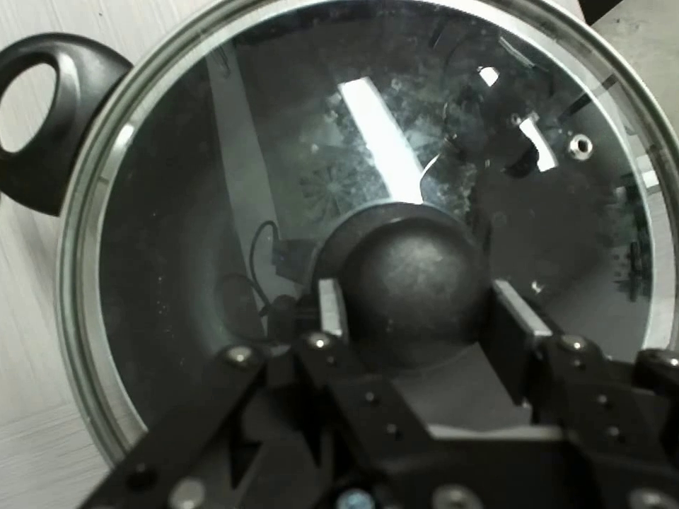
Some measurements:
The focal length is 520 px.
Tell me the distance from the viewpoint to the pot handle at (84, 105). About 22.6 centimeters.
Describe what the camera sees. The camera looks down on a dark pot covered by a glass lid with a metal rim, resting on a pale surface. A black gripper reaches in from the bottom with its fingers on either side of the lid's round knob. Bright lights reflect off the glass.
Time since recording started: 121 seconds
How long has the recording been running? The recording has been running for 121 seconds.
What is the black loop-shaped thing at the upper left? A side handle
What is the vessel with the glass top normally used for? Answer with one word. Cooking
